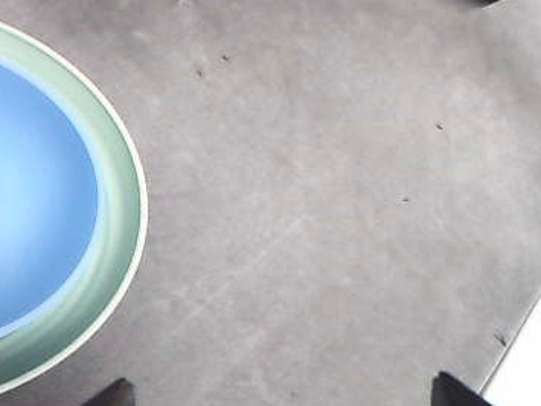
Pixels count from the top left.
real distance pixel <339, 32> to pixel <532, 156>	179 millimetres.
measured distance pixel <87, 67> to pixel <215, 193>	100 millimetres.
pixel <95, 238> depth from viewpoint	284 millimetres.
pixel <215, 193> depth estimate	392 millimetres.
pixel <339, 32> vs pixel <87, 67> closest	Pixel <87, 67>.
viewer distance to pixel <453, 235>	457 millimetres.
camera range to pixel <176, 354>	335 millimetres.
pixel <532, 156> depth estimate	536 millimetres.
